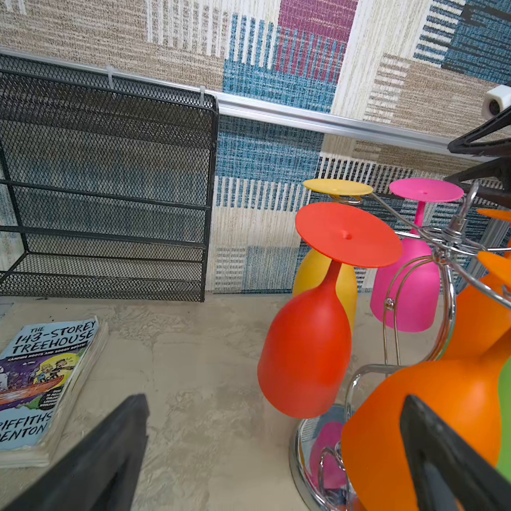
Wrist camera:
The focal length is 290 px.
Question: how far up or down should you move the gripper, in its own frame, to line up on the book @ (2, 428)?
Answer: Down: 9.0 inches.

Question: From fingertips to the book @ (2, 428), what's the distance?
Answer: About 16.1 inches.

